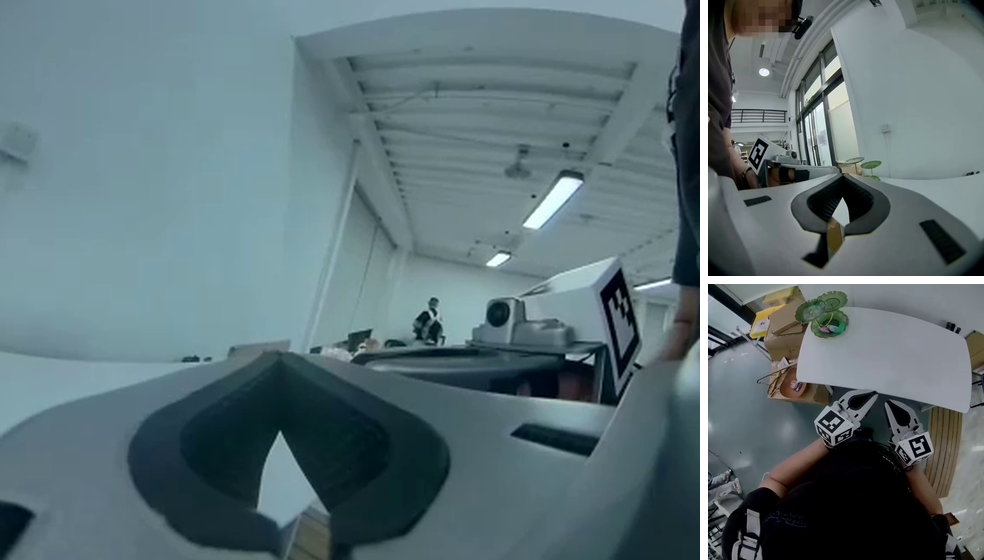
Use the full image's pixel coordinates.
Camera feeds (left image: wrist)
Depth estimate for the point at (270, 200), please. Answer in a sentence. The depth is 1.26 meters.
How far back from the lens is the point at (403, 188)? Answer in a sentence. I'd estimate 3.45 meters.
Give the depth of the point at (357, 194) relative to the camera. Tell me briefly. Depth: 2.94 meters.
